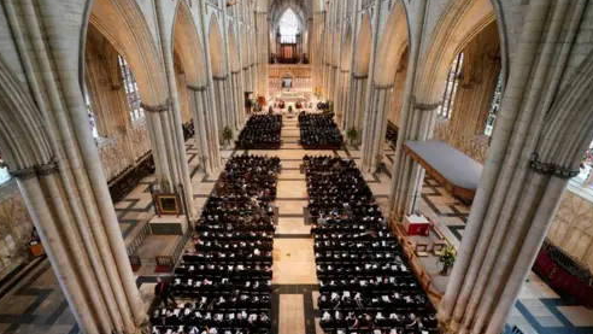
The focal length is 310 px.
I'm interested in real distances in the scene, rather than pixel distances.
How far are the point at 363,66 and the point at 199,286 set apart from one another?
2109 centimetres

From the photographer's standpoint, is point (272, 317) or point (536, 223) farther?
point (272, 317)

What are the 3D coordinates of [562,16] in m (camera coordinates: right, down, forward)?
(5.07, -2.86, 6.15)

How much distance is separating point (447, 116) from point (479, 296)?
57.7 ft

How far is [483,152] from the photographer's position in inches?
749

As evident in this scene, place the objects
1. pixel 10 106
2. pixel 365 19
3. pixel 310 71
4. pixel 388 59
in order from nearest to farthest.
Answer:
pixel 10 106 → pixel 388 59 → pixel 365 19 → pixel 310 71

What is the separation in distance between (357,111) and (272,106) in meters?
19.8

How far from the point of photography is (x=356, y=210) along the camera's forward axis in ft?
50.8

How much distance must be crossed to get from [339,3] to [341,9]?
6.72ft

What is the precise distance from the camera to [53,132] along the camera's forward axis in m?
6.70

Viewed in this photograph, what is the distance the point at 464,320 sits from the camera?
915 centimetres

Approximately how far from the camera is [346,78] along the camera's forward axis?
105 ft

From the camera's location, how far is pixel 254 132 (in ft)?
94.3

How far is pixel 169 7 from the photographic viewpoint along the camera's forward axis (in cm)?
1410

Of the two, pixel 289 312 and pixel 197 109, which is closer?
pixel 289 312

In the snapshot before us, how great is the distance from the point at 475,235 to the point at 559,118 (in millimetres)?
3539

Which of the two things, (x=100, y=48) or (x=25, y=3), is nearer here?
(x=25, y=3)

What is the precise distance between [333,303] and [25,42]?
1022cm

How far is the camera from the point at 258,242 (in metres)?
12.8

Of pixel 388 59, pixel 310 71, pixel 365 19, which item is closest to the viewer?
pixel 388 59

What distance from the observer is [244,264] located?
11.6 meters

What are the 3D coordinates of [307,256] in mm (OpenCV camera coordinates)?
(481, 3875, 13109)

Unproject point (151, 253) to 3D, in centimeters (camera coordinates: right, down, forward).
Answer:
(-622, 373, 1285)
